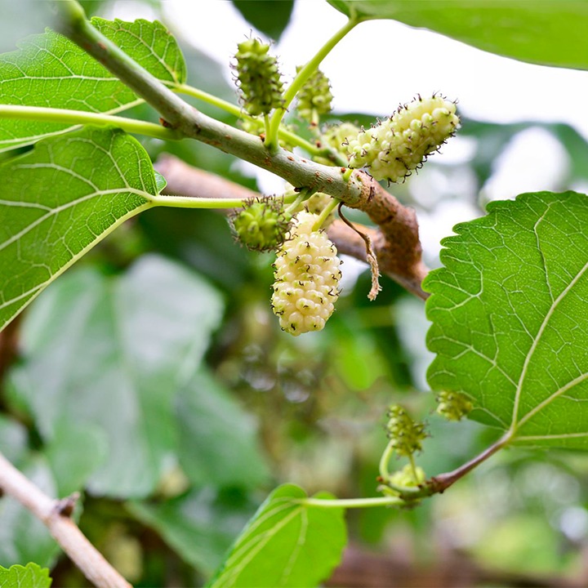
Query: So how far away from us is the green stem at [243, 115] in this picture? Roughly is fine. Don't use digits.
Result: Eight inches.
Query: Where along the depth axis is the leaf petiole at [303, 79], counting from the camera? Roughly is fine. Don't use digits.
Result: Seven inches.
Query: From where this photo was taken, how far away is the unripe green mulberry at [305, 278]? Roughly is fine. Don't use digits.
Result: Eight inches.
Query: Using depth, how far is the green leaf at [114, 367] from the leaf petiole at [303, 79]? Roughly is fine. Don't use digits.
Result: Eight inches.
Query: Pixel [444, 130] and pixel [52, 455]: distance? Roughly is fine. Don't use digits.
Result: Eight inches.
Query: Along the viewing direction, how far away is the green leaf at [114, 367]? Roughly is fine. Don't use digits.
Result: Fourteen inches.
